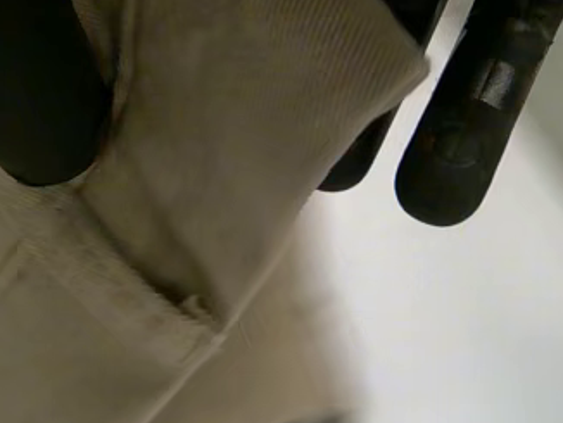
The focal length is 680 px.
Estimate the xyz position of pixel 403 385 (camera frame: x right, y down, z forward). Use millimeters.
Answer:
(55, 79, 315)

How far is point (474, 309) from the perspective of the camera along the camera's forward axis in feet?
1.264

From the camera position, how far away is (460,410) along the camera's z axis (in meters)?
0.332

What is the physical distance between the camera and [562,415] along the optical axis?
1.258 feet

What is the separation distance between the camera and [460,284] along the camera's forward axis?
0.390 metres

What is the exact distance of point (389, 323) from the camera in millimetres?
332

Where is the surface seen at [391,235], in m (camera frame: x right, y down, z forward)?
(0.058, 0.013, 0.372)

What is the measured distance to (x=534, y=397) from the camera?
0.376 meters

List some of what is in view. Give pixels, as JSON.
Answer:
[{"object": "cloth", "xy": [239, 56]}]

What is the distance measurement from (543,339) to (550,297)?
4.3cm

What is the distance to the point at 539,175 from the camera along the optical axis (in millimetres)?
549

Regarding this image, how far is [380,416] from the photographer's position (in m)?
0.296

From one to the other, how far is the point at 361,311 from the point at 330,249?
0.109 feet
